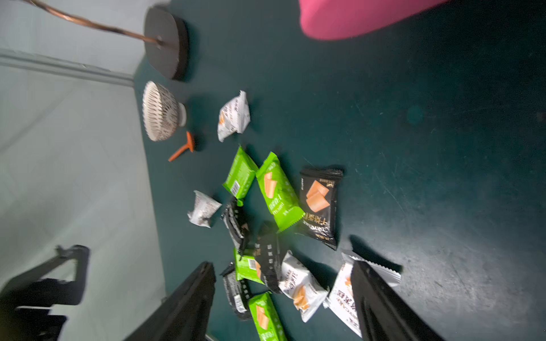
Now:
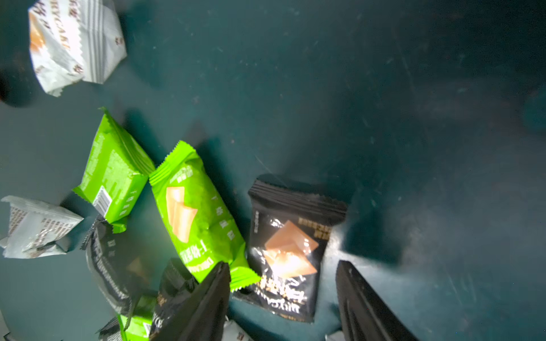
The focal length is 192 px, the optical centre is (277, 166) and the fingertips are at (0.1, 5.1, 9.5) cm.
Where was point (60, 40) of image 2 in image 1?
[230, 119]
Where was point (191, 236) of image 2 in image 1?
[274, 193]
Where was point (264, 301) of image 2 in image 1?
[307, 227]
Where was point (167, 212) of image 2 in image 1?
[264, 186]
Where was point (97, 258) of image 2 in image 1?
[230, 217]
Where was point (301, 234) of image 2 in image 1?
[321, 186]
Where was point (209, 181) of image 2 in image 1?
[282, 170]
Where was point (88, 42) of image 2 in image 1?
[239, 118]
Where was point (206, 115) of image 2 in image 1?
[281, 141]
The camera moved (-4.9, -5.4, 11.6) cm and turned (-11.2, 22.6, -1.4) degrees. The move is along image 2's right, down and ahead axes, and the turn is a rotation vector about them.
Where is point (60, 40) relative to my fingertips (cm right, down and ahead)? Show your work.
Same point in image 1: (230, 119)
Lens distortion: small
Corrected for the turn = (230, 119) rotated by (11.2, -22.6, 1.4) degrees = (129, 58)
Shift in x = 129 - 60 = 69 px
Pixels from centre = 129 - 277 = -148 px
Depth = (focal length * move right - pixels from centre * move ahead) / shift = (192 * (-4.9) - (-148) * 11.6) / 69 = (-940.8 - (-1716.8)) / 69 = 776 / 69 = 11.2 cm
Right of the camera: about -12.8 cm
Down from the camera: about -6.8 cm
From the fingertips = (right, down, depth) - fingertips = (-12.8, -6.8, 11.2) - (0.1, 5.1, 9.5) = (-12.9, -11.9, 1.7) cm
If I closed now, would that point be between the fingertips? no
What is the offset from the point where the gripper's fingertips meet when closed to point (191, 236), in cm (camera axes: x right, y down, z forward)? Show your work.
Same point in image 1: (274, 193)
Lens distortion: small
Corrected for the turn = (274, 193) rotated by (11.2, -22.6, 1.4) degrees = (193, 154)
Shift in y = 154 - 236 = -82 px
Pixels from centre = 154 - 166 = -12 px
Depth = (focal length * move down - pixels from centre * move ahead) / shift = (192 * (-5.4) - (-12) * 11.6) / (-82) = (-1036.8 - (-139.2)) / (-82) = -897.6 / (-82) = 10.9 cm
Right of the camera: about -5.0 cm
Down from the camera: about 3.8 cm
From the fingertips = (right, down, depth) - fingertips = (-5.0, 3.8, 10.9) - (0.1, 5.1, 9.5) = (-5.1, -1.3, 1.4) cm
If I closed now, would that point be between the fingertips? no
